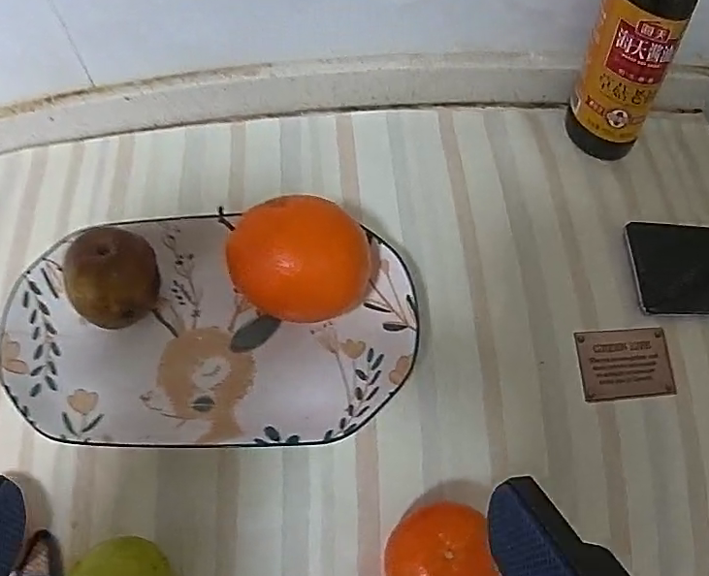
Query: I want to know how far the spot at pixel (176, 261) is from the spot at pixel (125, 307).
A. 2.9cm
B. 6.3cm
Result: B
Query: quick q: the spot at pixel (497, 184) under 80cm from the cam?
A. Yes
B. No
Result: A
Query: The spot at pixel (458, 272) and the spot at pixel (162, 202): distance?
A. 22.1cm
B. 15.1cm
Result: A
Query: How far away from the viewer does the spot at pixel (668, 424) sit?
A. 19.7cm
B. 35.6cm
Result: B
